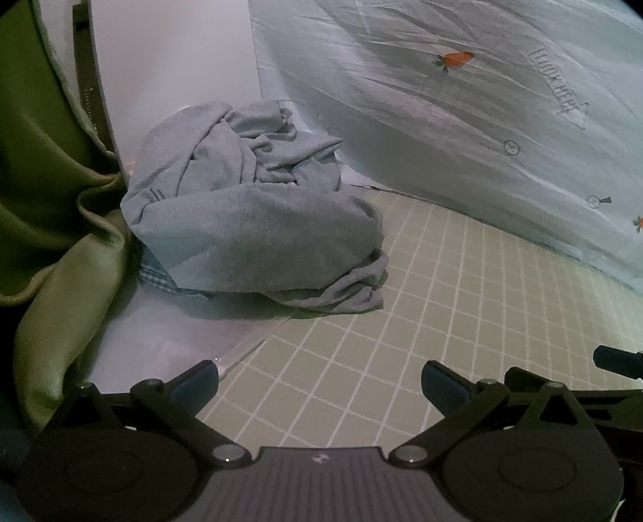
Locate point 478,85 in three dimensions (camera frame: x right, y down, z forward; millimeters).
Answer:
(262, -302, 404)

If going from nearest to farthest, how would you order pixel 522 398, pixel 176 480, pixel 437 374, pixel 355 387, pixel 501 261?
pixel 176 480, pixel 522 398, pixel 437 374, pixel 355 387, pixel 501 261

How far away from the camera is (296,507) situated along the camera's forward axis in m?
0.039

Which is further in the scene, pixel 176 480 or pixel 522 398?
pixel 522 398

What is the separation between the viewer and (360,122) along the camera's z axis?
0.579m

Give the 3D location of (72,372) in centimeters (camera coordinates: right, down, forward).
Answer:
(-29.9, 12.6, 25.7)

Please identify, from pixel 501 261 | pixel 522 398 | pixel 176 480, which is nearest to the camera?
pixel 176 480

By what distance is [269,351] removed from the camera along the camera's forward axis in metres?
0.321

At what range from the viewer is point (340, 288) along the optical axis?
0.365 metres

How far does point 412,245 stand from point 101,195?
511mm

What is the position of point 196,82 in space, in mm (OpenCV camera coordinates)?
(-237, -351, 482)

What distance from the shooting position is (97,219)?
336 millimetres

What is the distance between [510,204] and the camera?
1.649 feet

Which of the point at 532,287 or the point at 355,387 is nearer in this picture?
the point at 355,387

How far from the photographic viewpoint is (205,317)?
0.352 meters

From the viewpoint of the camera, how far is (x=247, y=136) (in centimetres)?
41.5

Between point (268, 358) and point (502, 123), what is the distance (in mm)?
515

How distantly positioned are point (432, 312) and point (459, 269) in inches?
4.57

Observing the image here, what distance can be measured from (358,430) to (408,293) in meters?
0.206

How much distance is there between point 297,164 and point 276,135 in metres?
0.064

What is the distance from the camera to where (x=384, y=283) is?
1.367ft

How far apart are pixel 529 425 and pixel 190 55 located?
0.655m

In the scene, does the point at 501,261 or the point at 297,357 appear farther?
the point at 501,261
